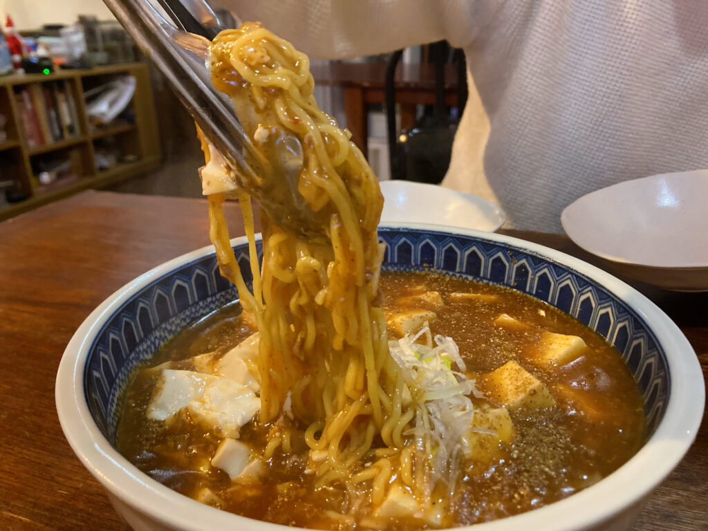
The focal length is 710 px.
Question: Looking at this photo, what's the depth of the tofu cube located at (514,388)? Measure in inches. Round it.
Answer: The depth is 9 inches.

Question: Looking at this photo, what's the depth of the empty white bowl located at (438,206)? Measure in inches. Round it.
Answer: The depth is 16 inches.

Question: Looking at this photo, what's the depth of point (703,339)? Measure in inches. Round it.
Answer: The depth is 11 inches.

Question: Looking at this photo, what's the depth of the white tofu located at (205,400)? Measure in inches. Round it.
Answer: The depth is 9 inches.

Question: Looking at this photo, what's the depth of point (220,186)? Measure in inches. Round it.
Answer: The depth is 8 inches.

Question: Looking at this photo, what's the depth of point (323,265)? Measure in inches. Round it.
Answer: The depth is 9 inches.

